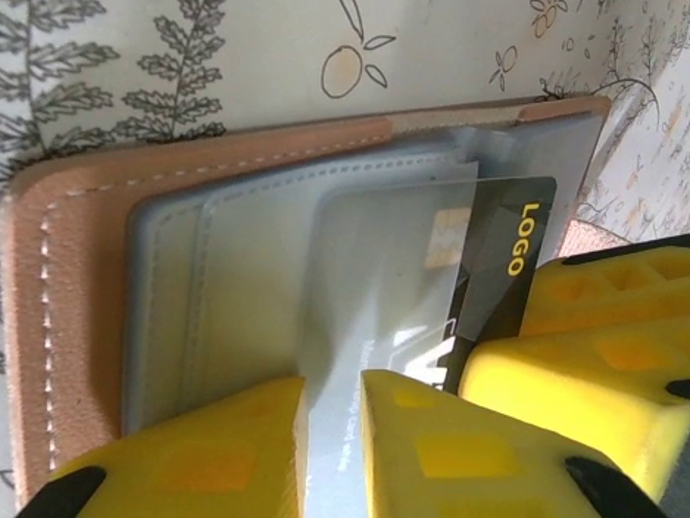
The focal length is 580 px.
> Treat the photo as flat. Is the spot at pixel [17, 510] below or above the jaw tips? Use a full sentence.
The spot at pixel [17, 510] appears below the jaw tips in the photo.
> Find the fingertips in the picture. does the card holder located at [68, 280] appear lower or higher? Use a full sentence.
In the picture, the card holder located at [68, 280] appears higher than the fingertips.
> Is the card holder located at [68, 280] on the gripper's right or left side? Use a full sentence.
To grasp the card holder located at [68, 280], the jaws have to slide left.
